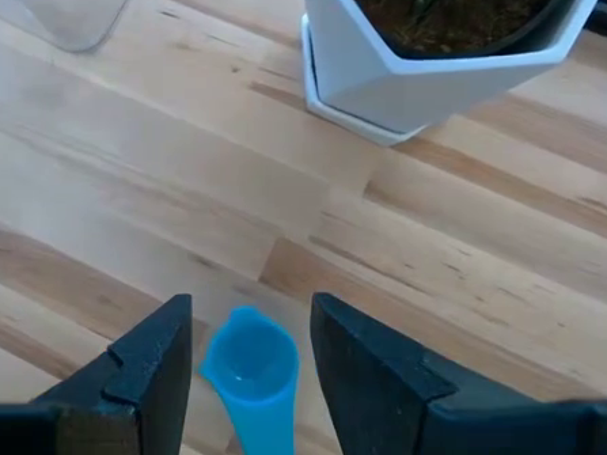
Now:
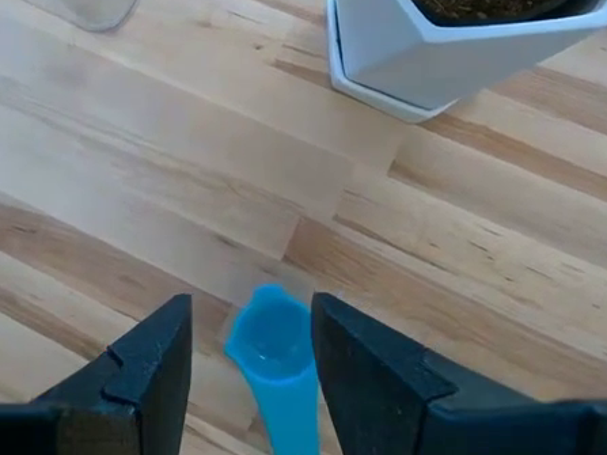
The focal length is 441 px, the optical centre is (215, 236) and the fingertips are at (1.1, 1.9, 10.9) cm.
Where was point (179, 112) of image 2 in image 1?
[158, 132]
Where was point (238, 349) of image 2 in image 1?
[214, 370]
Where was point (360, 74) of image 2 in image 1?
[334, 98]
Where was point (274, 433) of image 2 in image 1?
out of view
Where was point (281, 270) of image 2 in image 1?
[258, 291]
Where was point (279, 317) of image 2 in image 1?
[255, 338]
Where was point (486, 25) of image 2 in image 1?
[449, 58]
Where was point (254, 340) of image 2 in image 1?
[230, 361]
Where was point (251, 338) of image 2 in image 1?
[227, 359]
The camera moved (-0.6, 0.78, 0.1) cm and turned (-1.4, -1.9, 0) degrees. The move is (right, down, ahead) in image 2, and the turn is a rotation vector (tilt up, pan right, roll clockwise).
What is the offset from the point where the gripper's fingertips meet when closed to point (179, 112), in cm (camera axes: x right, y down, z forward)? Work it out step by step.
Match in image 1: (158, 132)
Lens distortion: small
Corrected for the turn = (158, 132) rotated by (1.4, 1.9, 0) degrees = (173, 121)
Disparity in y = 121 - 112 = 9 px, too small to triangulate
Depth by eye ≈ 34.9 cm
Right of the camera = (x - centre x) × depth / focal length = (179 - 215) × 34.9 / 441 = -2.8 cm
Down from the camera = (y - centre y) × depth / focal length = (112 - 236) × 34.9 / 441 = -9.8 cm
Offset = (right, down, depth) - fingertips = (-2.8, -9.8, 34.9) - (1.1, 1.9, 10.9) = (-3.9, -11.7, 24.0) cm
Would closing now pinch that exact spot? no
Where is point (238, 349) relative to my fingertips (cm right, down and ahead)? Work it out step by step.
Match in image 1: (214, 370)
Lens distortion: small, but the point shifts too little to triangulate reliably
Depth by eye ≈ 30.3 cm
Right of the camera = (x - centre x) × depth / focal length = (238 - 215) × 30.3 / 441 = 1.6 cm
Down from the camera = (y - centre y) × depth / focal length = (349 - 236) × 30.3 / 441 = 7.8 cm
Offset = (right, down, depth) - fingertips = (1.6, 7.8, 30.3) - (1.1, 1.9, 10.9) = (0.5, 5.9, 19.4) cm
Would closing now pinch that exact spot? no
